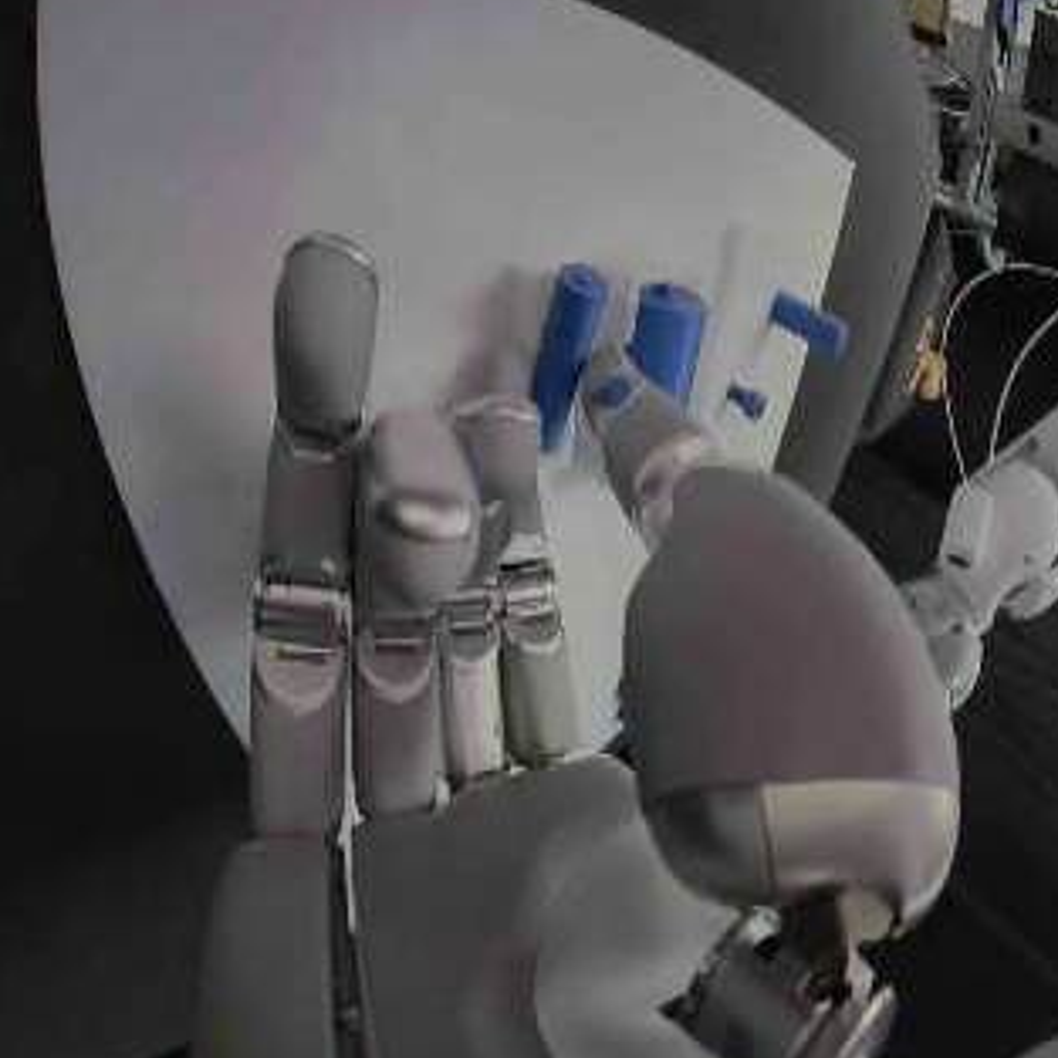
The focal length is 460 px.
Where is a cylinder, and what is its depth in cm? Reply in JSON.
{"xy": [667, 329], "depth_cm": 14.1}
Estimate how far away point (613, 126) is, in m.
0.126
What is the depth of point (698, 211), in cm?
16.6
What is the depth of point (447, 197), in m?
0.104
